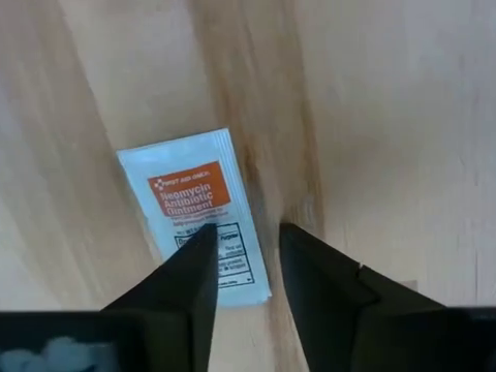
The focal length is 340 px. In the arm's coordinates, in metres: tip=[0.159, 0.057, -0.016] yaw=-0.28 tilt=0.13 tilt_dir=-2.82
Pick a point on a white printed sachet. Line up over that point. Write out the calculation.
White printed sachet: pixel (181, 171)
Where the gripper would land: (257, 241)
Error right in the picture ~ -0.024 m
Error up in the picture ~ 0.024 m
Picture right, in the arm's axes = (cos(yaw), sin(yaw)) = (cos(-0.28), sin(-0.28)) = (0.961, -0.276)
Picture up, in the arm's axes = (-sin(yaw), cos(yaw)) = (0.276, 0.961)
Move = error right * picture right + error up * picture up = -0.024 * (0.961, -0.276) + 0.024 * (0.276, 0.961) = (-0.016, 0.030) m
Goal = tip + move = (0.159, 0.057) + (-0.016, 0.030) = (0.143, 0.087) m
Distance to move = sqrt((-0.016)**2 + 0.030**2) = 0.034 m
Lined up before moving (within 0.02 m)? 0.034 >= 0.02, so no
